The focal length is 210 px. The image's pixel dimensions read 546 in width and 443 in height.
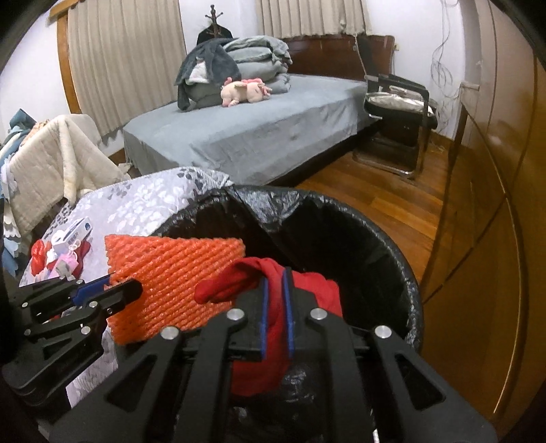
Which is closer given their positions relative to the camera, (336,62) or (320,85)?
(320,85)

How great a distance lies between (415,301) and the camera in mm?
166

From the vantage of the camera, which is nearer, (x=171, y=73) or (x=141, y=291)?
(x=141, y=291)

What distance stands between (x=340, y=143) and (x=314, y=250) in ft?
4.020

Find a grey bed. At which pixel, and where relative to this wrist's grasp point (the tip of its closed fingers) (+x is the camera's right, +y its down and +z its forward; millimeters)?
(256, 136), offset (-76, -400, 695)

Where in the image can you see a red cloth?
(249, 276)

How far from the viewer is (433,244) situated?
788 millimetres

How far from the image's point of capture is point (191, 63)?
103.8 centimetres

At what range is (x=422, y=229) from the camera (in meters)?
0.866

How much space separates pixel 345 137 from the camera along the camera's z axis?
127.1cm

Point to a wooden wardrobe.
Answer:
(495, 204)

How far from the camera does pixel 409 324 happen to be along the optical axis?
14.9 centimetres

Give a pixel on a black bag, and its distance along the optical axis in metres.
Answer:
(364, 250), 0.247 metres

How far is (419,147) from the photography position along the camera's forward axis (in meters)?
1.061

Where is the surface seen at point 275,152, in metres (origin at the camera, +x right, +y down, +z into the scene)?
(0.005, -0.329, 0.927)

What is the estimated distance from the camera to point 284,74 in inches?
50.35

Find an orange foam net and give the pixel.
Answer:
(177, 266)

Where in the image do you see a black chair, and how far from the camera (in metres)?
(399,112), 0.951 metres

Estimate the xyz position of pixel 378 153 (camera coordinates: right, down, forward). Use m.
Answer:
(0.806, -0.539, 1.403)

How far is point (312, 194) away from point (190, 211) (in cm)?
17.4

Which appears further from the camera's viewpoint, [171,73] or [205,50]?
[171,73]

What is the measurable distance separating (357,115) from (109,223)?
1.573 m

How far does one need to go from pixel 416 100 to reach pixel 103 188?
163.6 centimetres
